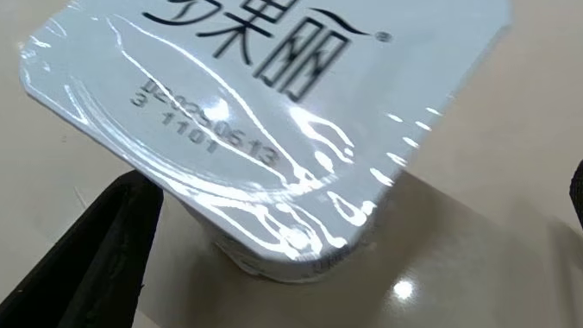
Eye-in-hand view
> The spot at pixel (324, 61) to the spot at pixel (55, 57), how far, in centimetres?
4.9 cm
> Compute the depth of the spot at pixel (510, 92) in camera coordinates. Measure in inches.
6.5 in
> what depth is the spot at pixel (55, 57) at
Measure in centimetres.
10.6 cm
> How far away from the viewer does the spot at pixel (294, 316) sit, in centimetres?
14.1 cm
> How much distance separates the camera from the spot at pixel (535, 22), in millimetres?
176 mm
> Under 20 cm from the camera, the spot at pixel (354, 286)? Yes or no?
yes
